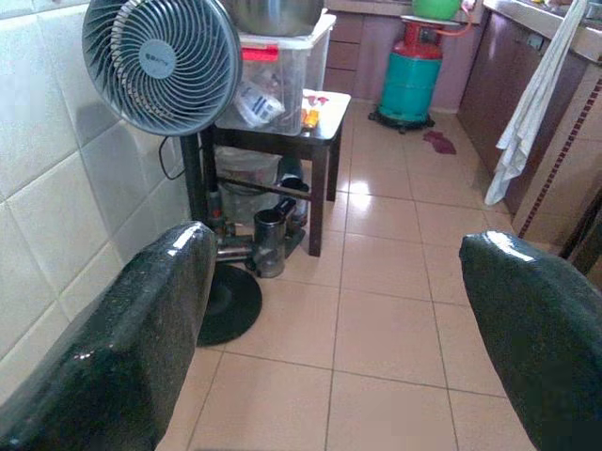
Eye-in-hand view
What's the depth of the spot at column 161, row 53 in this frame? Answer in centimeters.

Looks like 61.1 centimeters.

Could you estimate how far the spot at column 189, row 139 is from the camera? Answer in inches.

31.6 inches, roughly.

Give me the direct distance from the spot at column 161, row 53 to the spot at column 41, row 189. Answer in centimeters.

Approximately 32.1 centimeters.

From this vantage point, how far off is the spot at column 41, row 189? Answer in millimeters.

It's about 669 millimeters away.

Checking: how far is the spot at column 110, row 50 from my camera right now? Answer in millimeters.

625 millimeters.

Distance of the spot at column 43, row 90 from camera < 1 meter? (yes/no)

Yes.

